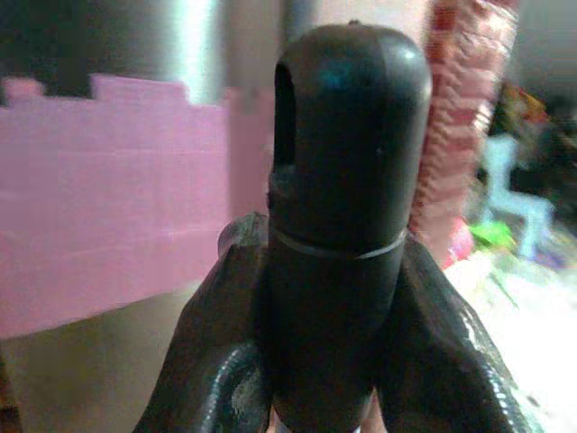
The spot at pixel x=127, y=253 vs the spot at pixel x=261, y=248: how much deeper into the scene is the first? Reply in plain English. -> 62cm behind.
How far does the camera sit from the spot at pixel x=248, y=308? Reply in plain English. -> Looks like 6cm.
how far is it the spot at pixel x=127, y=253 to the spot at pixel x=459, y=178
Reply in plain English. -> Roughly 67cm.
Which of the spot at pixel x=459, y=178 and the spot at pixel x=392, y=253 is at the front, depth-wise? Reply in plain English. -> Looks like the spot at pixel x=392, y=253.
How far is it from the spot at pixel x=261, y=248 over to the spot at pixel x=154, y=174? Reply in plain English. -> About 66cm.
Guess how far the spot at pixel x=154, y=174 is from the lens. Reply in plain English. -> Roughly 68cm from the viewpoint.
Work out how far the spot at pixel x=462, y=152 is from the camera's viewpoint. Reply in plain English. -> 72cm from the camera.
